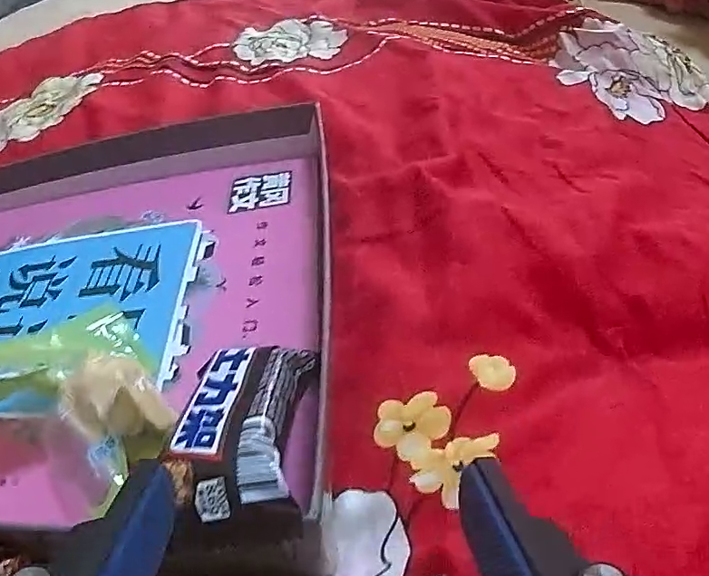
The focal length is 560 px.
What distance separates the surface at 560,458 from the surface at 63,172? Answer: About 29.7 cm.
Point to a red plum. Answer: I can't tell, because I don't see any red plum.
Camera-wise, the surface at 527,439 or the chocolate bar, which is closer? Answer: Looks like the chocolate bar.
